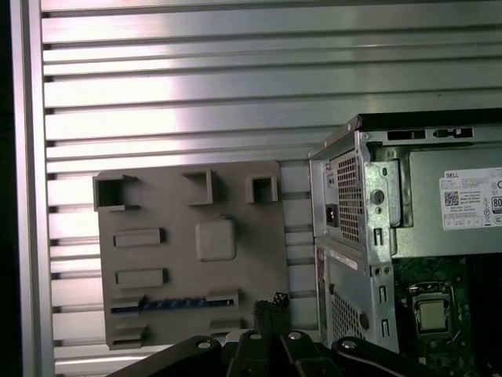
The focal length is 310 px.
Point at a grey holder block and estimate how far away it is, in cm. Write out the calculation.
Pixel: (262, 190)
Endpoints: (245, 188), (277, 188)
Size in the image = 277 - 245 = 32 px
Real size ≈ 3.4 cm
Distance = focal length × real size / size in the image = 310 × 3.4 / 32 = 32.9 cm
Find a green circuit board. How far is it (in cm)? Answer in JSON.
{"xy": [433, 310], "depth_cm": 35.5}
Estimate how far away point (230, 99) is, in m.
0.380
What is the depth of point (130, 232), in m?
0.356
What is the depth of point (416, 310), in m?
0.354
